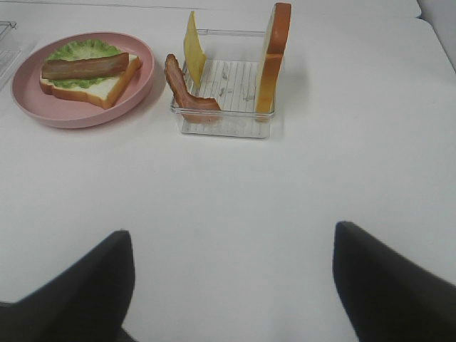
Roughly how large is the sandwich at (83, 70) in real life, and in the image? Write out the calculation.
True span ≈ 12.9 cm
Edge pixels: (44, 61), (130, 81)
Span in the image = √((130 - 44)² + (81 - 61)²) = 88 px
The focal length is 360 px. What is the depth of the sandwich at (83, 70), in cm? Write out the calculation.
Distance = focal length · true span / span in the image = 360 · 12.9 / 88 = 52.8 cm
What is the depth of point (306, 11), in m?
0.68
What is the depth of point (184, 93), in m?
0.46
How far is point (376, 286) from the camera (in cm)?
9.2
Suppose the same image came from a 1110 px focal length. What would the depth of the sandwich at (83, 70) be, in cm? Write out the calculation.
Distance = focal length · true span / span in the image = 1110 · 12.9 / 88 = 162.7 cm
